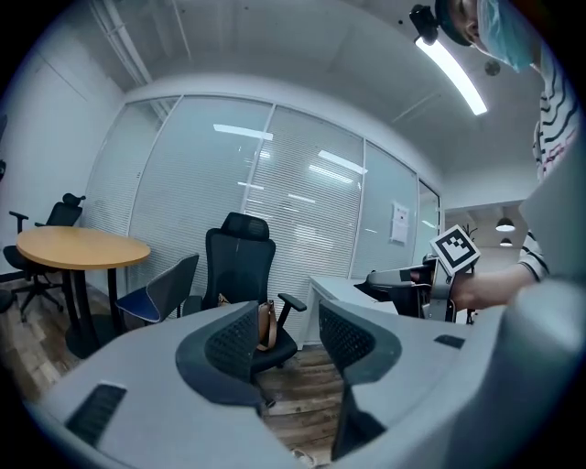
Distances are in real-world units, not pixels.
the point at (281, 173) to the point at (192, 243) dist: 94.0 cm.
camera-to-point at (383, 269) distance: 141.1 cm.
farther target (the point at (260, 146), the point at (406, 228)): The point at (406, 228).
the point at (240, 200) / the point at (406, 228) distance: 197.1 cm.
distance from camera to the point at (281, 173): 114.2 cm.
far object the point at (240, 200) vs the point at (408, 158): The point at (408, 158).
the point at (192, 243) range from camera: 96.3 cm.
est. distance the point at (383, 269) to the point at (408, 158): 176.6 cm.
